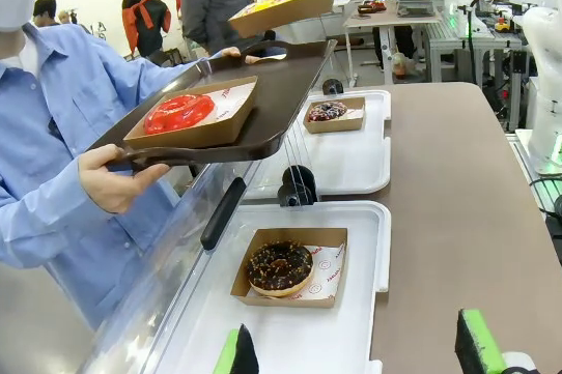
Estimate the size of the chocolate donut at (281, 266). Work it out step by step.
True span ≈ 9.2 cm
Edge pixels: (247, 269), (312, 269)
Span in pixels = 312 − 247 = 65 px
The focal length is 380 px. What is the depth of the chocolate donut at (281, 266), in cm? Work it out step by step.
Depth = focal length × true span ÷ span in pixels = 380 × 9.2 ÷ 65 = 53.8 cm
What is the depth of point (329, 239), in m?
0.552
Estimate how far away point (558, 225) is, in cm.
68.4
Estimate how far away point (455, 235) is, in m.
0.542
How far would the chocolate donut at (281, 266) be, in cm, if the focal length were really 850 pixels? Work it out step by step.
Depth = focal length × true span ÷ span in pixels = 850 × 9.2 ÷ 65 = 120.3 cm
